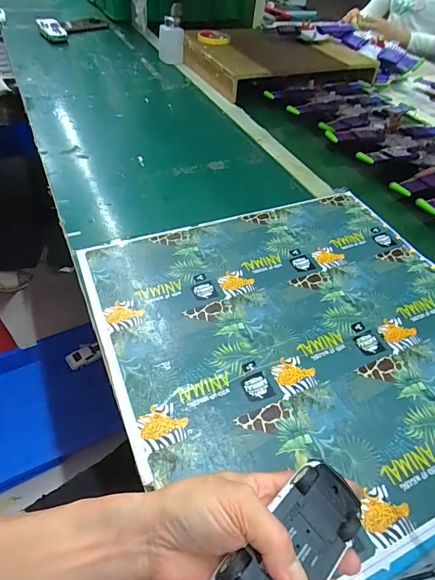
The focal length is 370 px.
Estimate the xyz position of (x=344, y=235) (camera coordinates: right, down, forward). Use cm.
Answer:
(18.9, -8.2, 55.9)

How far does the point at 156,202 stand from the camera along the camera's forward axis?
594 mm

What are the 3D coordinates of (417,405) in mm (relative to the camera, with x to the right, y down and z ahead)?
(204, 118, 379)

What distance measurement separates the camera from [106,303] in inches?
17.50

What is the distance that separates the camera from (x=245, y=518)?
23.0 centimetres

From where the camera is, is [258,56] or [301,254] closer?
[301,254]

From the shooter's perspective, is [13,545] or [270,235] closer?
[13,545]

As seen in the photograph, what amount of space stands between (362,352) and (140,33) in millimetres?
1184

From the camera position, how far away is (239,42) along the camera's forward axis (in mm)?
942

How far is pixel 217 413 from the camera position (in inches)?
14.18

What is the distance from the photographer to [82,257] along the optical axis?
492 mm

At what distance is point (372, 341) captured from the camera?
429mm

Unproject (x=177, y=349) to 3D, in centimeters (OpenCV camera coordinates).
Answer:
(-4.4, 6.5, 40.7)

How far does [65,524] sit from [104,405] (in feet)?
3.13

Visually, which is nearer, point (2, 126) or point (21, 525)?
point (21, 525)

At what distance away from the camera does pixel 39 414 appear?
113.5 cm

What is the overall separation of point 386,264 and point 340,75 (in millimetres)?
600

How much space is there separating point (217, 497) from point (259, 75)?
83.2 centimetres

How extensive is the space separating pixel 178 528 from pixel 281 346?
226 mm

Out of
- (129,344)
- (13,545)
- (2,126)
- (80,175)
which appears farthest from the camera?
(2,126)

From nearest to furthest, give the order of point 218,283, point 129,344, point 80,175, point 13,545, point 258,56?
point 13,545
point 129,344
point 218,283
point 80,175
point 258,56

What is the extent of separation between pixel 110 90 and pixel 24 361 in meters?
0.82

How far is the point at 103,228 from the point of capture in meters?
0.55
